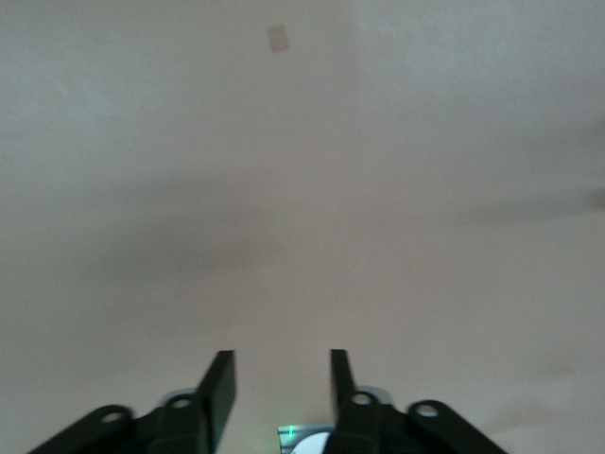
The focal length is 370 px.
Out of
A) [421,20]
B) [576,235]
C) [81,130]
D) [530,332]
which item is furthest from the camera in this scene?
[530,332]

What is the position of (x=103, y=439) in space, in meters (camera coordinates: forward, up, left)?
(0.099, -0.057, 0.055)

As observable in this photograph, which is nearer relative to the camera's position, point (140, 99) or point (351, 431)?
point (351, 431)

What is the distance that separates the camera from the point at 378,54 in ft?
1.528

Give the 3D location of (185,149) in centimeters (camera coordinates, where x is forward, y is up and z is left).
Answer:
(50.3, 11.2, 16.5)

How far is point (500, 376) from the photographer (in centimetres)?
63.4

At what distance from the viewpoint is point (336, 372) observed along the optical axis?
13.7 centimetres

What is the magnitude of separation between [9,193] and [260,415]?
0.534m

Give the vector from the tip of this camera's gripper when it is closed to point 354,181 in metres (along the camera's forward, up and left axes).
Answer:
(0.355, 0.133, -0.079)

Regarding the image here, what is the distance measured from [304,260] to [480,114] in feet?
1.045

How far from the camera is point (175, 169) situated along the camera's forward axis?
51.2 cm

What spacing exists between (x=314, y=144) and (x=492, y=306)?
38.8 cm

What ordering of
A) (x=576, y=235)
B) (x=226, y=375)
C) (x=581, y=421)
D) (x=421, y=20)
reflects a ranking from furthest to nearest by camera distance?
(x=581, y=421) → (x=576, y=235) → (x=421, y=20) → (x=226, y=375)

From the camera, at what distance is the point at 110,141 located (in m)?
0.498

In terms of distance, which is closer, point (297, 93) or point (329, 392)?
point (297, 93)

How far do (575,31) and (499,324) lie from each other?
43.0cm

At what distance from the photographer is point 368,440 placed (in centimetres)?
9.0

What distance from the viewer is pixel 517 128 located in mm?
497

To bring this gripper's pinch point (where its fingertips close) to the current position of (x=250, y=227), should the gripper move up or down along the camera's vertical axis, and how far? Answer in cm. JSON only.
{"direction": "up", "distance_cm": 6.8}

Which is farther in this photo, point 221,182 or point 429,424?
point 221,182

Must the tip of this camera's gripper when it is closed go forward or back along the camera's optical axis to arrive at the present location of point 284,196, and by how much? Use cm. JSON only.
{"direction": "forward", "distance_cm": 36.2}

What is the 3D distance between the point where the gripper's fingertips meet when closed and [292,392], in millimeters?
525

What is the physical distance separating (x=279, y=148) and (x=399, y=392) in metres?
0.470

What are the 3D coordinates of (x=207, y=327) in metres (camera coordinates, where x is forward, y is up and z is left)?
(0.597, -0.158, 0.160)

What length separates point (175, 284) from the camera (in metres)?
0.570

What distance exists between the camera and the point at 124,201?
526 millimetres

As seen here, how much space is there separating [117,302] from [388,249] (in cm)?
43.4
